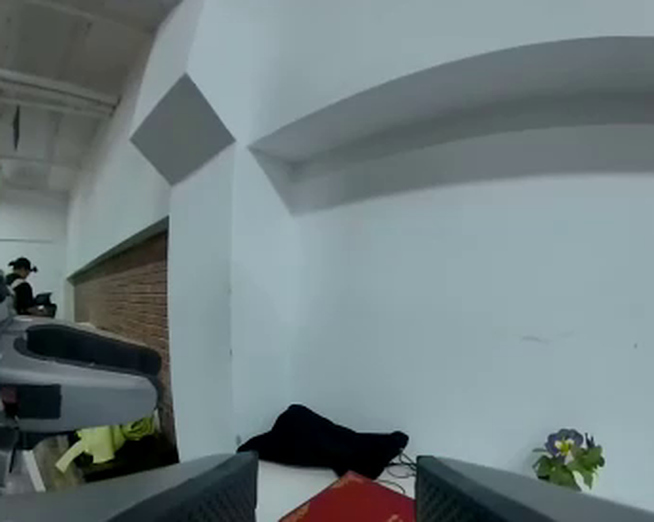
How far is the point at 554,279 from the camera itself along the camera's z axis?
15.57 inches

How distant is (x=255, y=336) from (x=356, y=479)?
0.395 metres

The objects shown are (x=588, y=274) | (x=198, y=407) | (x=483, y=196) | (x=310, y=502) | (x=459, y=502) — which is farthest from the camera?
(x=198, y=407)

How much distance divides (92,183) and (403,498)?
322.9cm

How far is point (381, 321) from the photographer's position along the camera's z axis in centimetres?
58.4

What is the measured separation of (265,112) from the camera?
643 mm

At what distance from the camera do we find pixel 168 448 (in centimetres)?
90.6

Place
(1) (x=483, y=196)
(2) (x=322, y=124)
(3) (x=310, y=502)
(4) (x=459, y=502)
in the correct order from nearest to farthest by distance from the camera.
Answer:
(4) (x=459, y=502), (3) (x=310, y=502), (1) (x=483, y=196), (2) (x=322, y=124)

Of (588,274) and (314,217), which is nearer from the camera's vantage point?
(588,274)

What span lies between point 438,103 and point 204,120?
512 mm

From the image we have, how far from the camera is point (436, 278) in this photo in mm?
523

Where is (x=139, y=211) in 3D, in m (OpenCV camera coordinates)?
(-0.870, -0.259, 1.244)

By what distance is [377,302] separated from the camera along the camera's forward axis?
594mm

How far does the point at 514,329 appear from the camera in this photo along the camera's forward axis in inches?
16.72

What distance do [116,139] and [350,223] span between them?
208.2cm

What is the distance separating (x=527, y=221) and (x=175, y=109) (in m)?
0.796

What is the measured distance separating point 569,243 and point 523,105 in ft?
0.864

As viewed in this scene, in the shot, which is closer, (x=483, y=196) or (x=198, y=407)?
(x=483, y=196)

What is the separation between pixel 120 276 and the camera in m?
1.862

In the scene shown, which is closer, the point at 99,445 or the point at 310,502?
the point at 310,502

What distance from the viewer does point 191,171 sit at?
0.799 m

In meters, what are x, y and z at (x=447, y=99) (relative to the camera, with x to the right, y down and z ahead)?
(0.211, -0.300, 0.482)

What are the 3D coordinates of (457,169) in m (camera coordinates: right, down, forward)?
(0.241, -0.179, 0.517)
